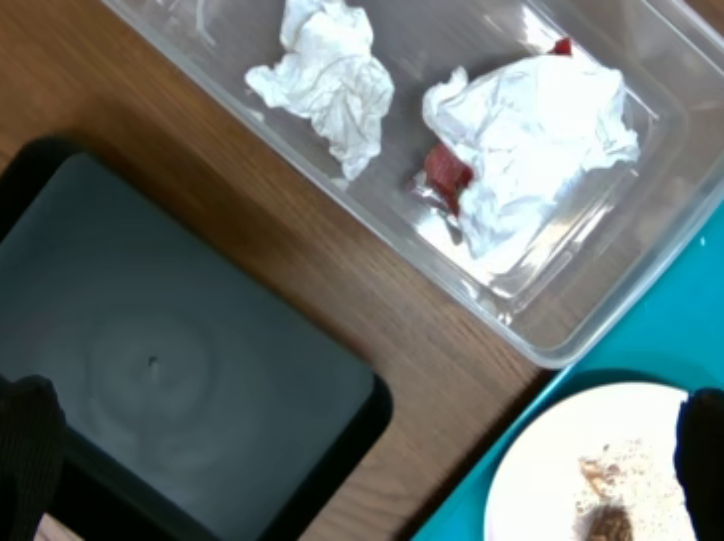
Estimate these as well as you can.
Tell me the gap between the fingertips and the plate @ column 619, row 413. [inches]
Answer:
14.9 in
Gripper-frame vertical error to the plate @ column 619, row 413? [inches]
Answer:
9.6 in down
